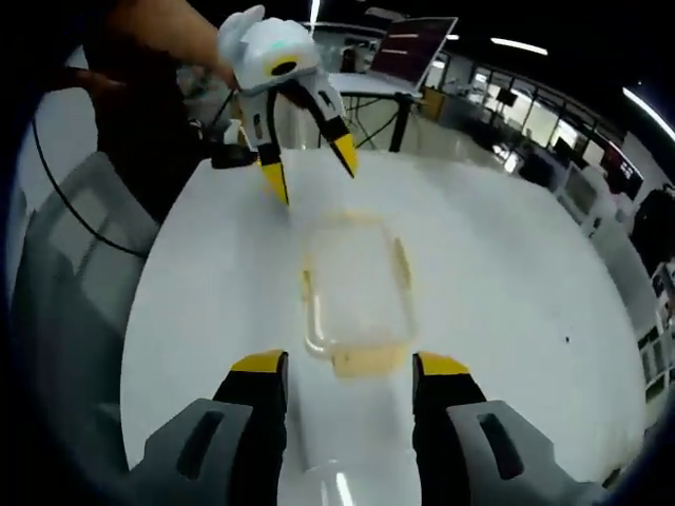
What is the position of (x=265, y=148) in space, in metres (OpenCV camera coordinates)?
(-0.080, -0.107, 0.191)

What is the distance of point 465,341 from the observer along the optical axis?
0.655ft

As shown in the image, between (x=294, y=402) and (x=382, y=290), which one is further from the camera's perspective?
(x=382, y=290)

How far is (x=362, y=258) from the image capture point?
0.839ft

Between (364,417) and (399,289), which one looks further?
(399,289)

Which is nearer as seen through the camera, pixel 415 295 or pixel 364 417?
pixel 364 417

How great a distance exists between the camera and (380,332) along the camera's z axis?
0.656 feet

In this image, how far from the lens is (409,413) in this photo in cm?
15.1

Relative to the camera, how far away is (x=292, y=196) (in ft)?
1.05

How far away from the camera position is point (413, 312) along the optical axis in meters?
0.22

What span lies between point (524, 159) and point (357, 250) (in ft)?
15.63

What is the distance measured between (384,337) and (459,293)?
0.368ft

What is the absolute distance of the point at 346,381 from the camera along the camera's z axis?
0.17 metres

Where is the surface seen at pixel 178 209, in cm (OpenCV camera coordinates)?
(-27.0, -7.6, 27.9)

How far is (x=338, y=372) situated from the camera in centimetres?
17.1

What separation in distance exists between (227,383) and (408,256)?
0.783ft

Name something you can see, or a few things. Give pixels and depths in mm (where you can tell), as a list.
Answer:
- grey chair (63, 274)
- container (353, 279): 236 mm
- monitor (417, 47)

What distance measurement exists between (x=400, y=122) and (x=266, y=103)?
1.966 ft
